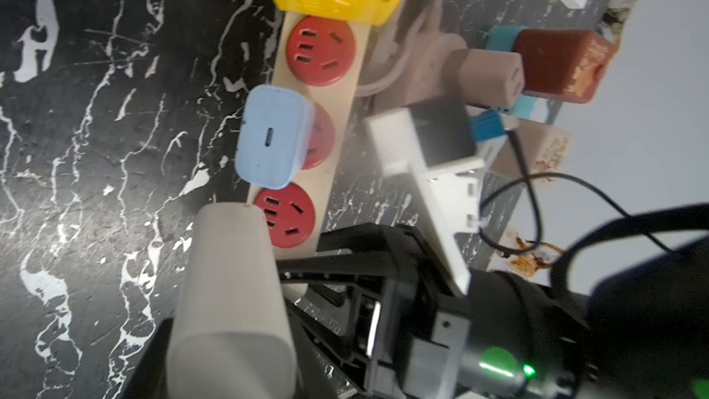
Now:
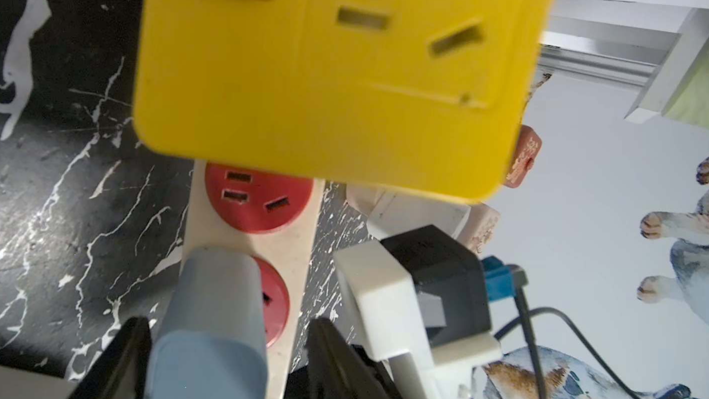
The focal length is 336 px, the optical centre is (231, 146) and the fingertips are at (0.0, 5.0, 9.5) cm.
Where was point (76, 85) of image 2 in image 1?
[89, 26]
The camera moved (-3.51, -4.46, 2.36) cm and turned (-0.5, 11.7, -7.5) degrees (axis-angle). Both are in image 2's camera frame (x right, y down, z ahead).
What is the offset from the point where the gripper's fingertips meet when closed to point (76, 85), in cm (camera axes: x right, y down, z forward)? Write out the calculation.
Same point in image 1: (89, 26)
Lens distortion: small
With the camera's turn undone = (89, 26) rotated by (0.5, -11.7, 7.5) degrees = (19, -16)
Parallax in y = -16 - 85 = -101 px
Pixels from centre = -16 - 146 = -162 px
Depth = (focal length * move down - pixels from centre * move ahead) / parallax = (336 * (-4.46) - (-162) * 2.36) / (-101) = (-1498.56 - (-382.32)) / (-101) = -1116.24 / (-101) = 11.1 cm
Right of the camera = (x - centre x) * depth / focal length = (76 - 231) * 11.1 / 336 = -5.1 cm
Down from the camera = (y - centre y) * depth / focal length = (85 - 146) * 11.1 / 336 = -2.0 cm
Offset = (right, down, depth) - fingertips = (-5.1, -2.0, 11.1) - (0.0, 5.0, 9.5) = (-5.1, -7.0, 1.6) cm
Between the fingers? no
